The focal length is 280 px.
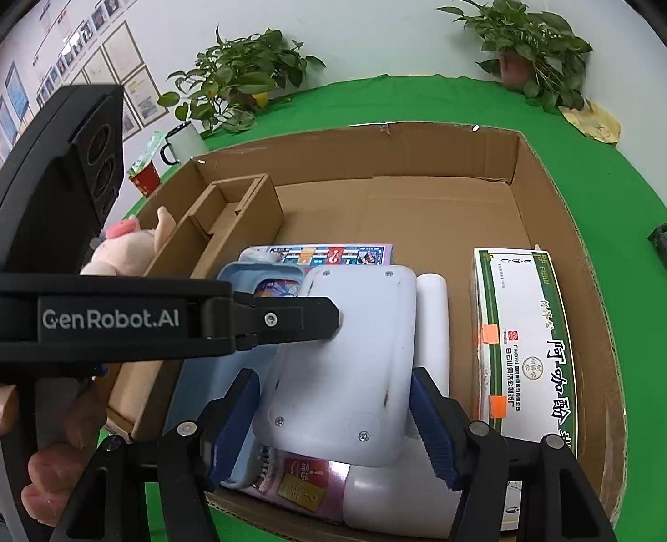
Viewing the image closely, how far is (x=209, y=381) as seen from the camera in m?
0.155

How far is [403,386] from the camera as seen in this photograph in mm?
103

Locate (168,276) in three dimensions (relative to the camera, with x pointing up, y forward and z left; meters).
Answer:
(-0.001, 0.229, 0.154)

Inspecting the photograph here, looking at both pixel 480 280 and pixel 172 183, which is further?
pixel 172 183

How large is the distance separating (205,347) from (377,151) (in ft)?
0.934

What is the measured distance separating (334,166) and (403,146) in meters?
0.086

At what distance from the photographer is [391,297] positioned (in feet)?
0.448

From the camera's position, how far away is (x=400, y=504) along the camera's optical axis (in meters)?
0.085

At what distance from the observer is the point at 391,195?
11.41 inches

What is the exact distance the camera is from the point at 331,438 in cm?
9.4

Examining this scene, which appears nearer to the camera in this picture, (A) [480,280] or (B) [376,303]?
(B) [376,303]

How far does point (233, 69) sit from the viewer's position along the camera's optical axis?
64.5cm

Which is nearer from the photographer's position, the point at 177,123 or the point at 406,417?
the point at 406,417

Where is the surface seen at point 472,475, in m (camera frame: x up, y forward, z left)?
(-0.052, 0.051, -0.037)

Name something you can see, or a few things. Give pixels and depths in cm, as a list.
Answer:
- box wall (173,246): 23.4 cm

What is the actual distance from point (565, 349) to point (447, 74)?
3.278ft

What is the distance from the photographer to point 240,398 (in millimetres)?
89

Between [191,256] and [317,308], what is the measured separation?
0.195 metres
